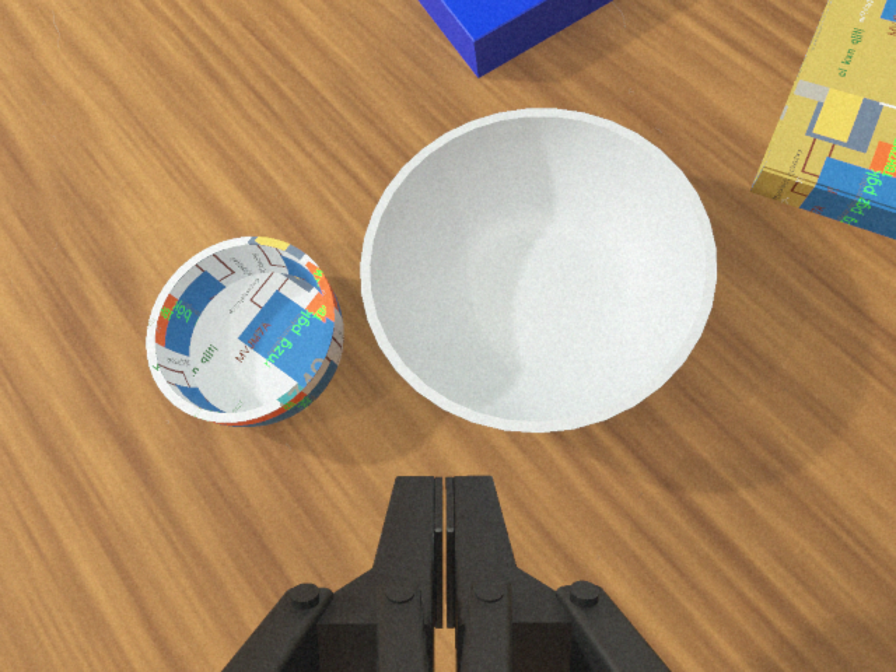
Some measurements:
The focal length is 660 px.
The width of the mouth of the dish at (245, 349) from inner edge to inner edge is 6 centimeters.
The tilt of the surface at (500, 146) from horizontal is 61°.
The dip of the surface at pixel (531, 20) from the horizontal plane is 90°.
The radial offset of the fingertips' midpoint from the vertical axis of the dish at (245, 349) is 9 centimeters.
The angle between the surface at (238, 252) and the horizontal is 86°.
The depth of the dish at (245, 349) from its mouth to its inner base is 2 centimeters.
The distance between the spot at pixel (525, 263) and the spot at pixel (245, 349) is 10 centimeters.
